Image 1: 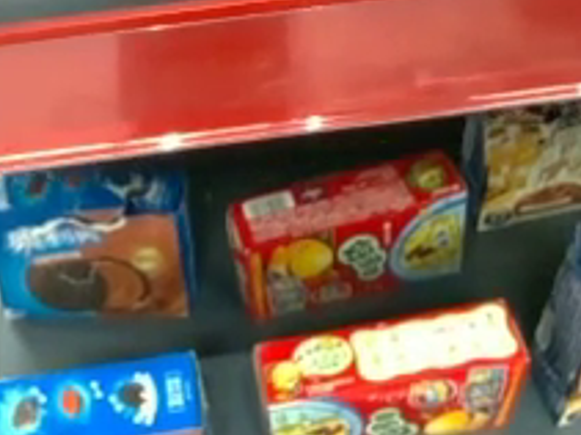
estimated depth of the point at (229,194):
0.637 m
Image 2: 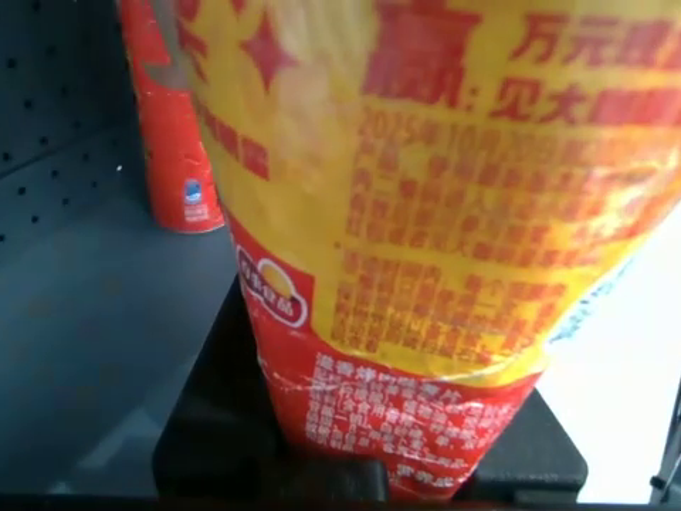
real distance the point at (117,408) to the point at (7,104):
0.185 m
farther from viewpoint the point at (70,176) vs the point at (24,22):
the point at (70,176)
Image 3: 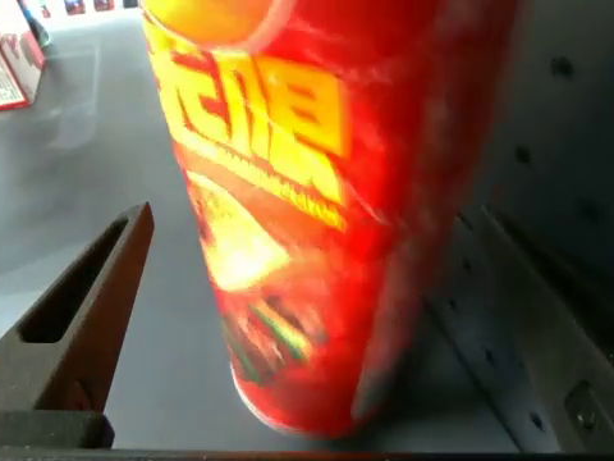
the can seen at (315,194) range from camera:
0.085 m
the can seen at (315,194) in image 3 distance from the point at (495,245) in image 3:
0.056 m
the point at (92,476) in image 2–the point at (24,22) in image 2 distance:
0.243 m
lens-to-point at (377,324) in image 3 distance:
0.114 m
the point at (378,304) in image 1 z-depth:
0.624 m
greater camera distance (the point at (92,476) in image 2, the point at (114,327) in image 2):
the point at (114,327) in image 2
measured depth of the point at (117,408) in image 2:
0.230 m
